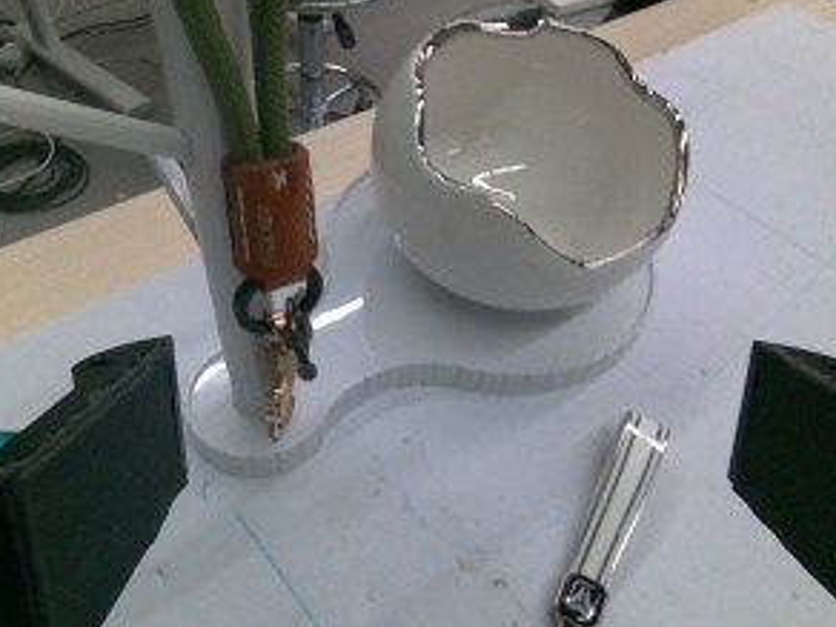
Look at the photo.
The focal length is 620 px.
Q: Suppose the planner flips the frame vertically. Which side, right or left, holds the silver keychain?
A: right
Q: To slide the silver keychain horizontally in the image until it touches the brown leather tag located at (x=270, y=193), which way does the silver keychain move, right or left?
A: left
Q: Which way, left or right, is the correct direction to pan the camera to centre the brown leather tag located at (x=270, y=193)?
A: left
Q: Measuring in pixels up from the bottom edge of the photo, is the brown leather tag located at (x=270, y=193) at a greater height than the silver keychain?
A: yes
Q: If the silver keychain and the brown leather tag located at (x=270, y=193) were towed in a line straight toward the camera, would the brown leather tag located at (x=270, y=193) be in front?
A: yes
